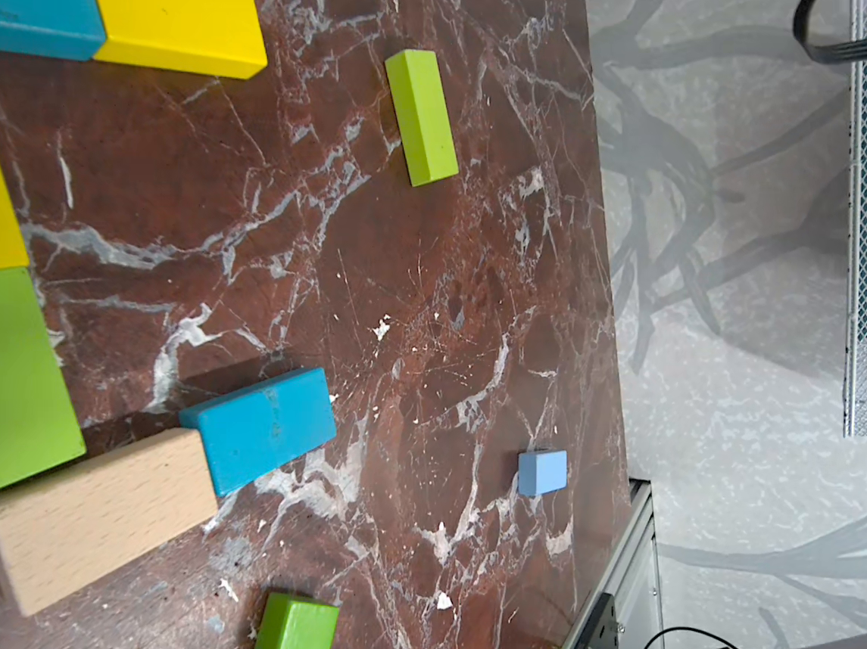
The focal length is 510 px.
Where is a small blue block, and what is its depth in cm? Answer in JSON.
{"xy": [267, 423], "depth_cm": 19.1}
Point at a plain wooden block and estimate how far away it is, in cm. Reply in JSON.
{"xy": [95, 514], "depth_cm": 14.5}
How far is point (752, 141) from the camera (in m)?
0.54
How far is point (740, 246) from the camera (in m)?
0.57
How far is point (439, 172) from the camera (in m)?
0.28
